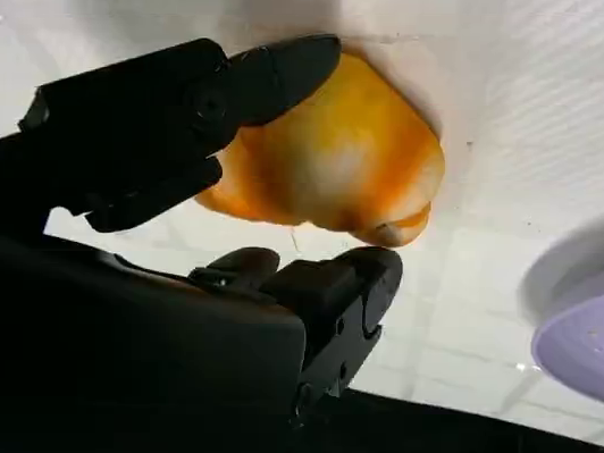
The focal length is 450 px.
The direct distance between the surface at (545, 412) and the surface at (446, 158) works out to 13.5 inches.
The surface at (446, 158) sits 6.8 inches from the camera.
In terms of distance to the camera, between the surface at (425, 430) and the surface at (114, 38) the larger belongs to the surface at (425, 430).
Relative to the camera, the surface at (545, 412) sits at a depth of 15.7 inches.
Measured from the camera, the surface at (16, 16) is 7.0 inches away.
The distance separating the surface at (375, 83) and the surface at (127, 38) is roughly 3.9 inches.
